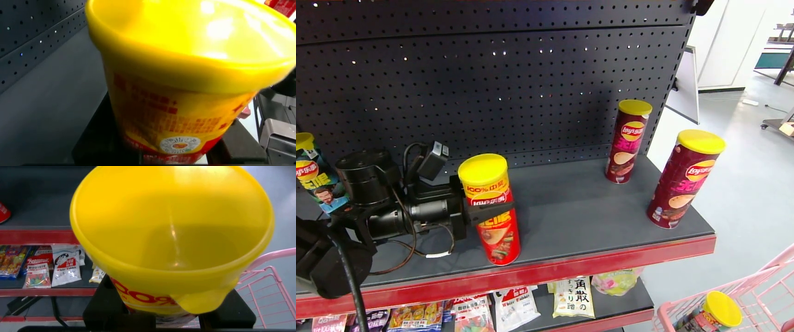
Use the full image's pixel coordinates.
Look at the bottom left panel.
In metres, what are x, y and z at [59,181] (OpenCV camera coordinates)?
(-0.278, -0.221, 0.482)

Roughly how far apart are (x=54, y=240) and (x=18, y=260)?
56.8cm

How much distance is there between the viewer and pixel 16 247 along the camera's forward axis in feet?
2.567

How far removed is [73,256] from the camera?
2.435 ft

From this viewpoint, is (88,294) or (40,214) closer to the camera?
(40,214)

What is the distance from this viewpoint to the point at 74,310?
1023 mm

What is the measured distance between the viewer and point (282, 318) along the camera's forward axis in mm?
1121

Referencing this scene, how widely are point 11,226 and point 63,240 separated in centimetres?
12.5

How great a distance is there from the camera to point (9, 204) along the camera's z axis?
1.358 ft

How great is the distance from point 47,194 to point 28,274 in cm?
47.8

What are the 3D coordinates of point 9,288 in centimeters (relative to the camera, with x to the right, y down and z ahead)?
(-63.6, 17.6, 70.6)

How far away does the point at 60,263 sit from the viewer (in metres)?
0.727

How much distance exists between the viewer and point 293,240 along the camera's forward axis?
149.8 cm

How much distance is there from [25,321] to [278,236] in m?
2.297

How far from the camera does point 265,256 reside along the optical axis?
442 millimetres

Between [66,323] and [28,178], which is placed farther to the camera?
[66,323]

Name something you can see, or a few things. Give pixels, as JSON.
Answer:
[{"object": "pink cart", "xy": [277, 285]}]

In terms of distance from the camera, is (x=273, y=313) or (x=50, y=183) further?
(x=273, y=313)
